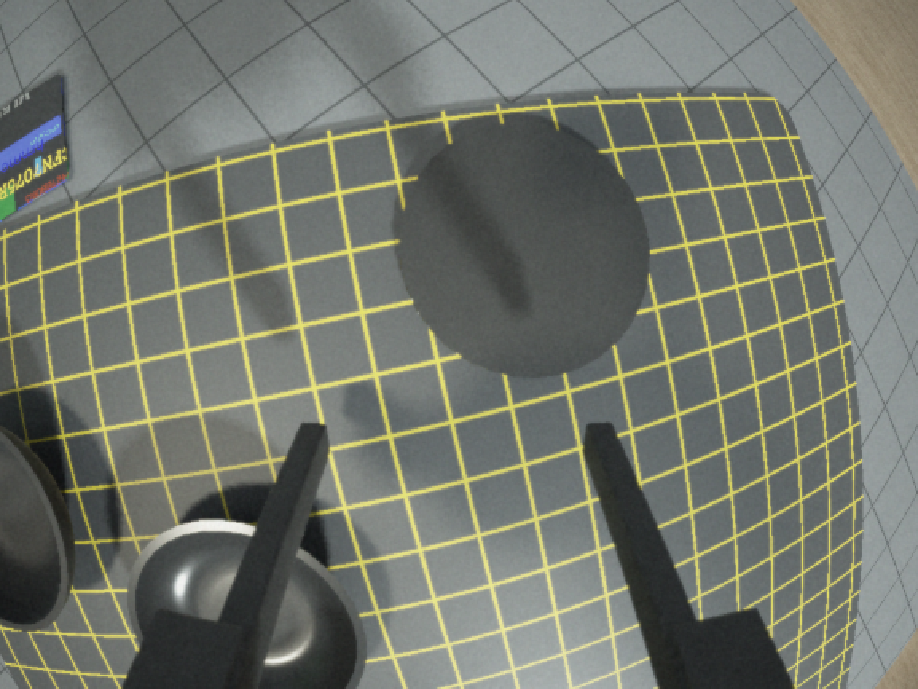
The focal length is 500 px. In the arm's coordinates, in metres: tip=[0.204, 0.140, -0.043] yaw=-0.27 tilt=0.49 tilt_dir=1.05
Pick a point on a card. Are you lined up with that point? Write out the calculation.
Card: pixel (8, 161)
Where the gripper would land: (444, 425)
Error right in the picture ≈ -0.184 m
Error up in the picture ≈ 0.094 m
Picture right, in the arm's axes = (cos(yaw), sin(yaw)) = (cos(-0.27), sin(-0.27)) = (0.964, -0.267)
Picture up, in the arm's axes = (-sin(yaw), cos(yaw)) = (0.267, 0.964)
Move = error right * picture right + error up * picture up = -0.184 * (0.964, -0.267) + 0.094 * (0.267, 0.964) = (-0.152, 0.140) m
Goal = tip + move = (0.204, 0.140) + (-0.152, 0.140) = (0.052, 0.280) m
Length of the move = sqrt((-0.152)^2 + 0.140^2) = 0.207 m
Lined up (within 0.02 m)? 0.207 >= 0.02, so no
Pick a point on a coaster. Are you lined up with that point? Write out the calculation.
Coaster: pixel (525, 251)
Where the gripper would land: (444, 425)
Error right in the picture ≈ 0.026 m
Error up in the picture ≈ 0.056 m
Picture right, in the arm's axes = (cos(yaw), sin(yaw)) = (cos(-0.27), sin(-0.27)) = (0.964, -0.267)
Picture up, in the arm's axes = (-sin(yaw), cos(yaw)) = (0.267, 0.964)
Move = error right * picture right + error up * picture up = 0.026 * (0.964, -0.267) + 0.056 * (0.267, 0.964) = (0.040, 0.047) m
Goal = tip + move = (0.204, 0.140) + (0.040, 0.047) = (0.244, 0.187) m
Length of the move = sqrt(0.040^2 + 0.047^2) = 0.062 m
Lined up (within 0.02 m)? 0.062 >= 0.02, so no
